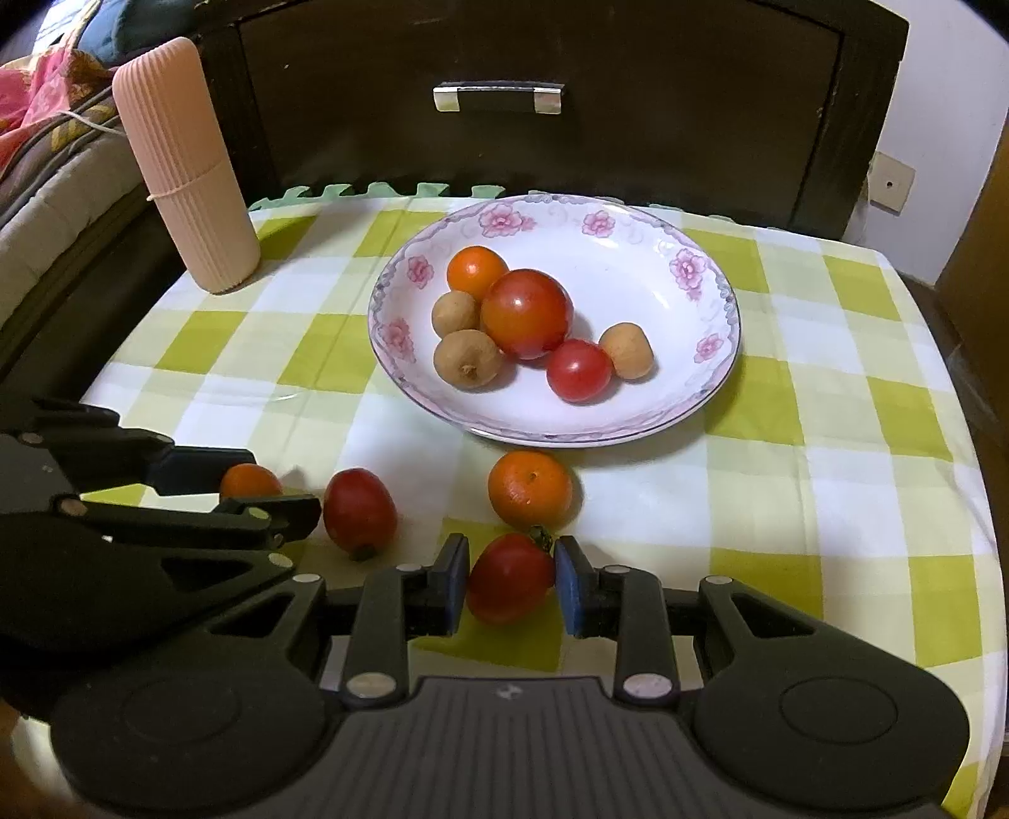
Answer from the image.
Which side of the orange fruit at pixel (474, 273) is the flowered plate at pixel (680, 404) on in the image, left or right?
right

Direction check: does moving the flowered plate at pixel (680, 404) to the large tomato at pixel (526, 314) mean going left or right in the image?
left

Hey, can you tell me if the large tomato at pixel (526, 314) is wider than 7 cm?
no

Toward which side of the frame must the loose oval tomato at pixel (359, 512) be moved to get to the small tomato at pixel (578, 370)? Say left or right.
right

If you use the ribbed pink cylinder as a reference, is the orange fruit at pixel (474, 273) on the left or the right in the photo?
right

with the large tomato at pixel (526, 314) as reference, is the loose oval tomato at pixel (359, 512) up or down in the image
down

